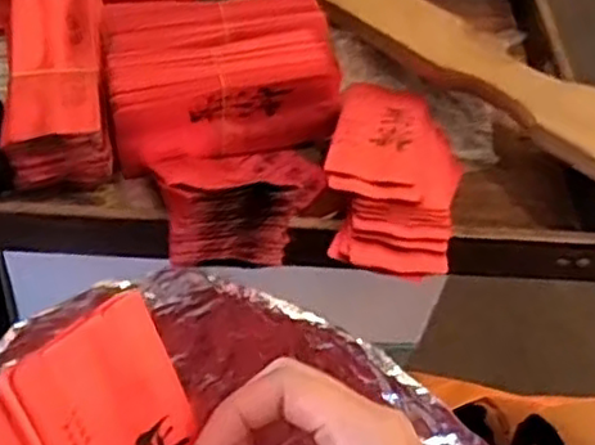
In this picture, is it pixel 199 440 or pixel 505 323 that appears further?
pixel 505 323

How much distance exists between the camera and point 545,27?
61.9cm

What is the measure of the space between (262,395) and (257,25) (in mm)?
323

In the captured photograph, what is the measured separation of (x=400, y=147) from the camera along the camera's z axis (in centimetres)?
50.9

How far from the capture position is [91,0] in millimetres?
569

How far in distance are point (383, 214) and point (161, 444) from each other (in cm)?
21.6

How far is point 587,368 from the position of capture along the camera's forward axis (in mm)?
1048

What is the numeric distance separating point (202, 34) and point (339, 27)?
137 mm

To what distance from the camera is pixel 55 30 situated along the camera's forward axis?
54.8cm

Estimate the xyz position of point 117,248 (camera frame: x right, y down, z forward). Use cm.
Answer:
(-10.9, 1.6, 47.9)

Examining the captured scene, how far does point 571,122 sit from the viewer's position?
533 mm

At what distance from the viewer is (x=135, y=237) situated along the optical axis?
0.48m

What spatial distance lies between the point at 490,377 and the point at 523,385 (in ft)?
0.14

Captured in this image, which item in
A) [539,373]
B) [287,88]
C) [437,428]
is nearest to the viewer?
[437,428]

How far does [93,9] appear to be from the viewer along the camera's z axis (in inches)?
22.15

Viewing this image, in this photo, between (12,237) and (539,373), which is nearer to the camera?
(12,237)

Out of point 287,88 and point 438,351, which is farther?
point 438,351

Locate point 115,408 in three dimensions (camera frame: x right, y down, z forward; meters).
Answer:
(-0.063, 0.064, 0.271)

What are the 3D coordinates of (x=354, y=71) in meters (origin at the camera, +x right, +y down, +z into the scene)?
(0.042, -0.114, 0.618)

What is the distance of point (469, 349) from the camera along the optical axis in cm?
105.8

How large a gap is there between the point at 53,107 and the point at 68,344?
27.0cm

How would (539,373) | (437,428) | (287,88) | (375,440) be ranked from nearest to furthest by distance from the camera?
(375,440)
(437,428)
(287,88)
(539,373)

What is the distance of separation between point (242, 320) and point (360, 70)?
0.24m
